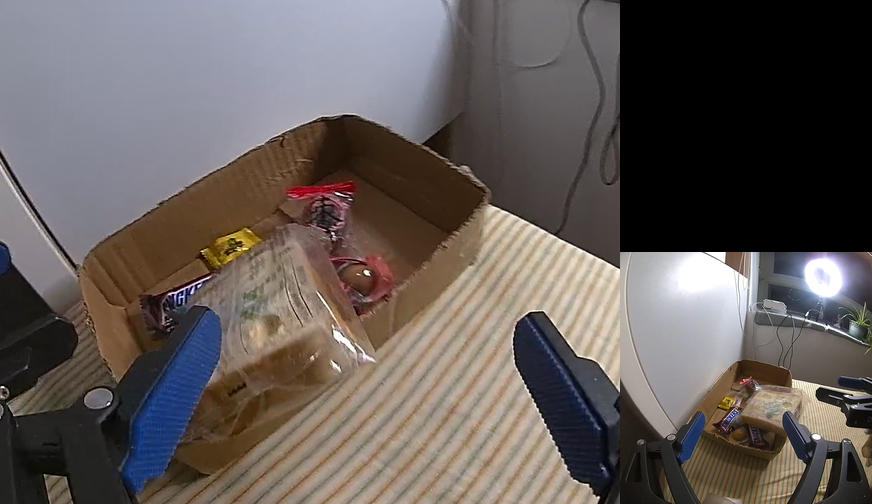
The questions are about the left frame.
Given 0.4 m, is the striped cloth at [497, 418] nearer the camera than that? Yes.
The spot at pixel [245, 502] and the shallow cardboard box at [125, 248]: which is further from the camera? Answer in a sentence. The shallow cardboard box at [125, 248] is the farther one.
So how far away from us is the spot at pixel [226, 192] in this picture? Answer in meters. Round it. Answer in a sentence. It's about 0.33 m away.
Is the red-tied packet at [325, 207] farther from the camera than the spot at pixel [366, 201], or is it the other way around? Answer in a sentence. The more distant is the spot at pixel [366, 201].
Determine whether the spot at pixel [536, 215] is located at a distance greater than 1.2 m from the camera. No.
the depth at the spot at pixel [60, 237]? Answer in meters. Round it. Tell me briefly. About 0.30 m from the camera.
